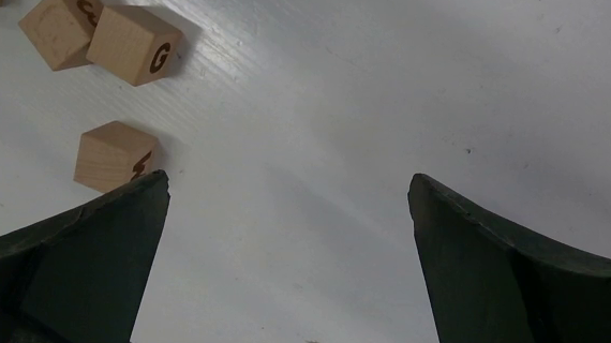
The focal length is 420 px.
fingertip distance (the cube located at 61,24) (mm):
146
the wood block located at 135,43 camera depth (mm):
203
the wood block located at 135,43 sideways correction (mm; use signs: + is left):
76
